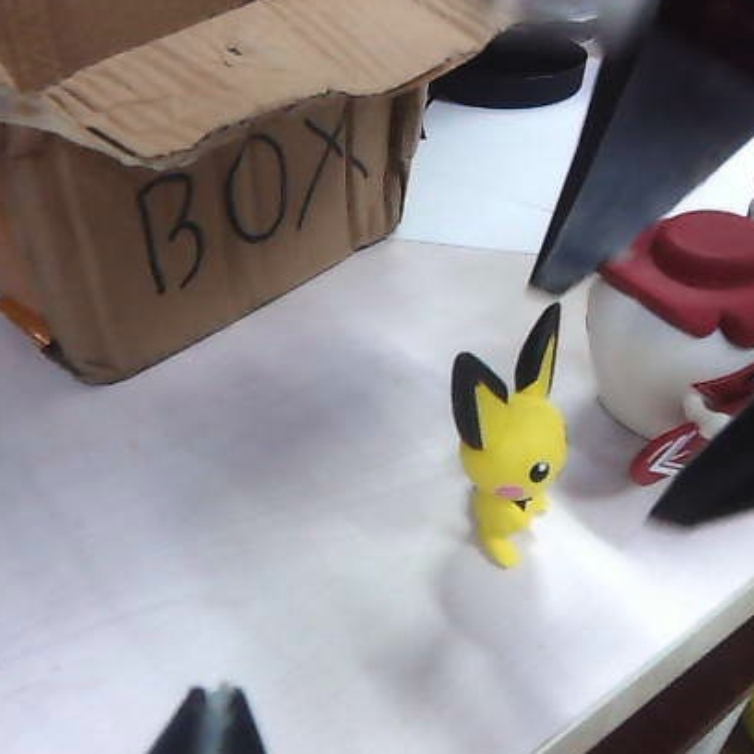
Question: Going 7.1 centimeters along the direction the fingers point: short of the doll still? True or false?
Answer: true

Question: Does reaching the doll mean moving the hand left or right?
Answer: right

